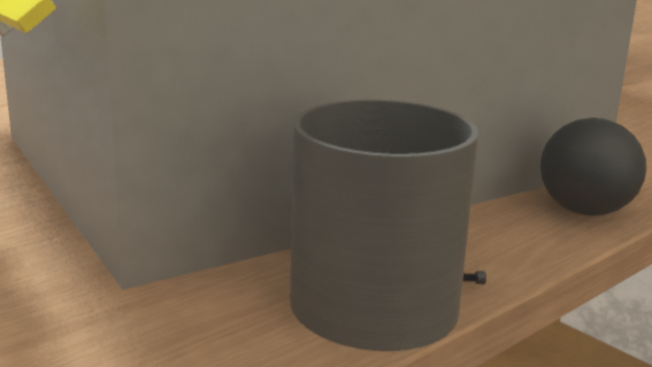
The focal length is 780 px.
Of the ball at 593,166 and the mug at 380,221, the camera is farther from the ball.
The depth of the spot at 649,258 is 55.1 cm.
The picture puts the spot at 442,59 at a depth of 50.8 cm.
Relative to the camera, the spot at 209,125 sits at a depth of 43.1 cm.
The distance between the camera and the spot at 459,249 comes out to 39.7 cm.
